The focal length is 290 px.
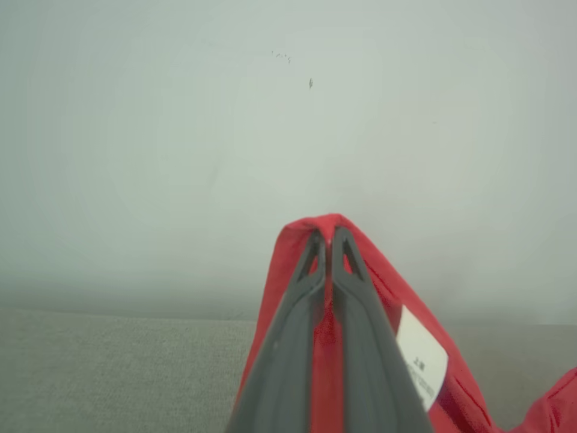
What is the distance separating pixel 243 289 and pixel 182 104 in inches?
10.08

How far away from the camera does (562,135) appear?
1.250 feet

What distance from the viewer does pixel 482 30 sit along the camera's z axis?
308 mm

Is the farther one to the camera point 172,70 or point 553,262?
point 553,262

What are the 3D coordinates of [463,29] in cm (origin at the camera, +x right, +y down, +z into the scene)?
(19.7, -21.2, 30.6)

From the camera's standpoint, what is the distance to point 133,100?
30.6 cm

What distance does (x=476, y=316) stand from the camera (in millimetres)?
554

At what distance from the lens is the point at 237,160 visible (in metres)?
0.346

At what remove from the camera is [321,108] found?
33.0 centimetres

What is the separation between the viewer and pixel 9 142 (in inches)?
12.16

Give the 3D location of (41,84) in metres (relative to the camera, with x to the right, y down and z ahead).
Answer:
(-0.229, -0.123, 0.290)

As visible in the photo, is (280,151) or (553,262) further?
(553,262)

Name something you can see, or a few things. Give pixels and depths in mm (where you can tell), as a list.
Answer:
- garment [390, 283]
- pale wall [300, 133]: 340 mm

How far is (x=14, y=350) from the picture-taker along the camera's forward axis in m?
0.262

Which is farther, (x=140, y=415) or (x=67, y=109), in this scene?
(x=67, y=109)

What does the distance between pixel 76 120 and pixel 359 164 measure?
12.02 inches

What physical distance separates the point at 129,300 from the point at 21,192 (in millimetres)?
178

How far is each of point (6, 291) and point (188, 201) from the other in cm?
26.1
